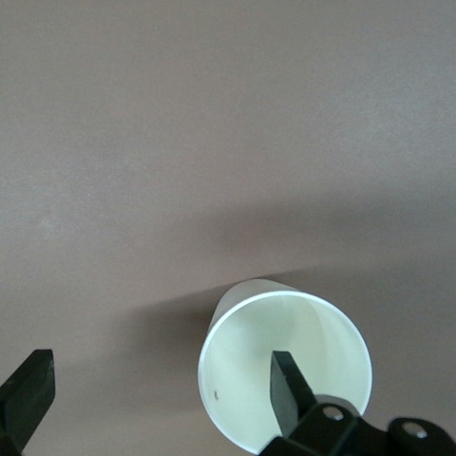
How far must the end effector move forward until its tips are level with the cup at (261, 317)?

3.0 inches

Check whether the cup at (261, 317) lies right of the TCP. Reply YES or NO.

YES

